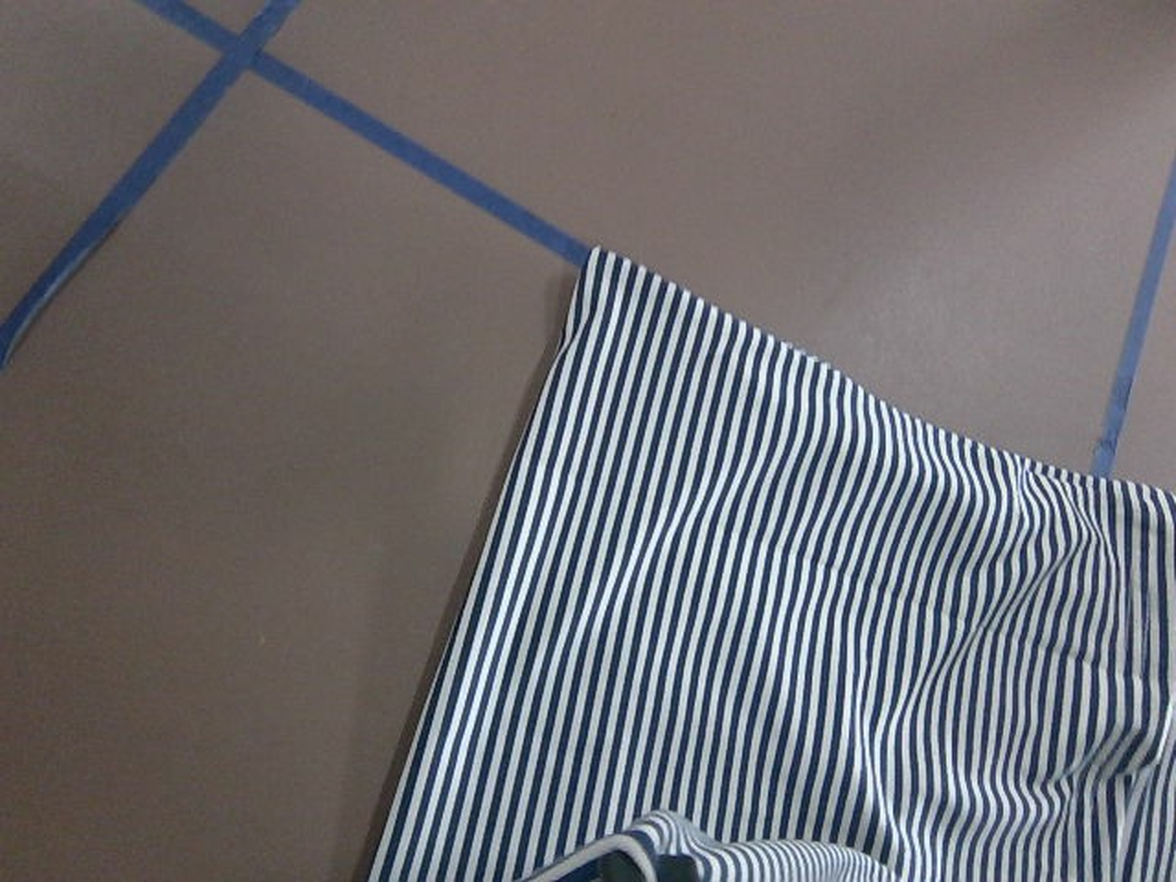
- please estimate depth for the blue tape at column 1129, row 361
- 399 millimeters
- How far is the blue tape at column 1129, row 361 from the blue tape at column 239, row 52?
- 410 millimeters
